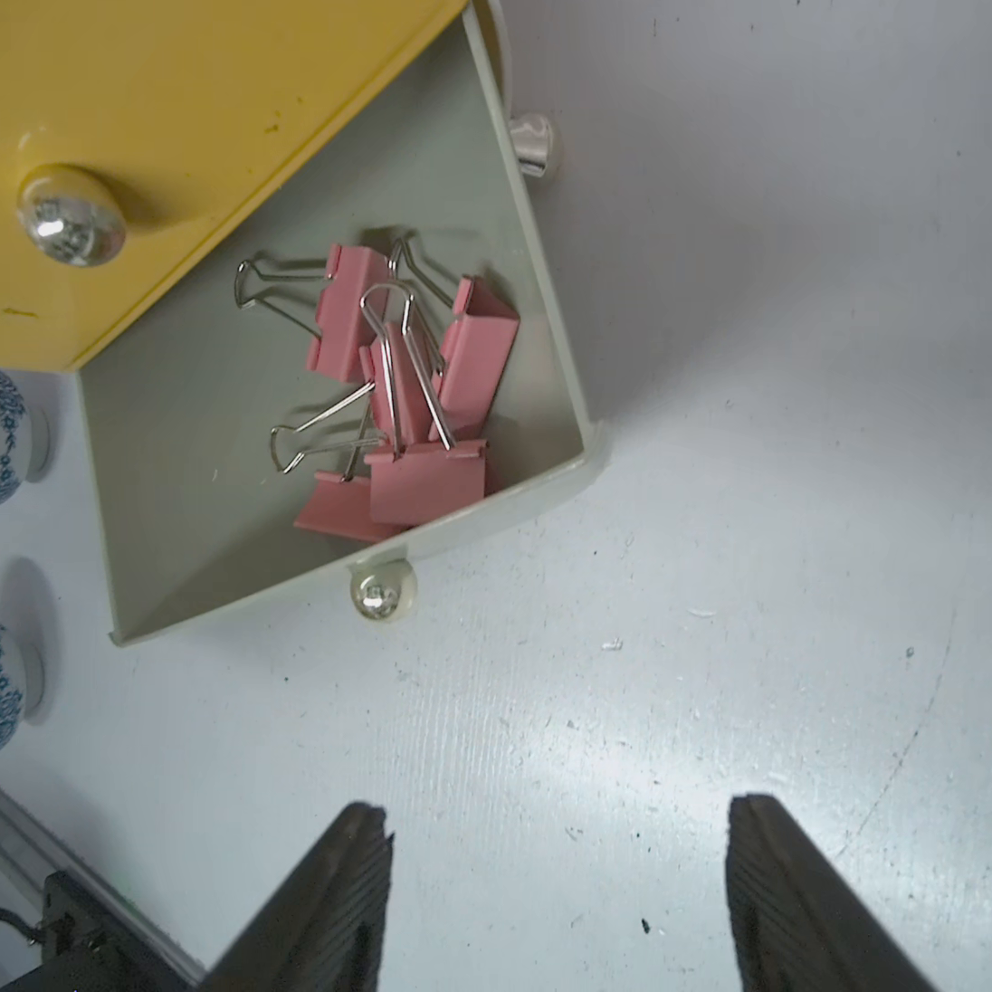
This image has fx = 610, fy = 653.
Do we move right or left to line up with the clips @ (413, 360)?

Left, no doubt.

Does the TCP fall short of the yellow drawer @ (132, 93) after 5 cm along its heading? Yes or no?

yes

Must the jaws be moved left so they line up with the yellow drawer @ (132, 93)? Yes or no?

yes

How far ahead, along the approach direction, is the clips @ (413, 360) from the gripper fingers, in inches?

Around 6.2 in forward.

